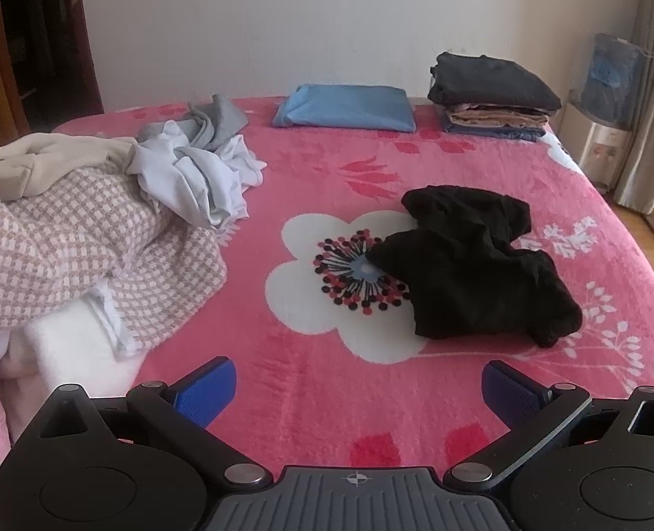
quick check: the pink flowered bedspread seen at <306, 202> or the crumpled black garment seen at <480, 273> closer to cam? The crumpled black garment
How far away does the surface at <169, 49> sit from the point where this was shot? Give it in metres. 1.444 metres
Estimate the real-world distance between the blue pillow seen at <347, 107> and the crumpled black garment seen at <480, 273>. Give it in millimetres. 553 millimetres
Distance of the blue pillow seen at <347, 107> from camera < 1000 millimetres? Yes
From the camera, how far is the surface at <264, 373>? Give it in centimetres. 37.0 centimetres
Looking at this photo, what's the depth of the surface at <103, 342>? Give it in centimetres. 32.4 centimetres
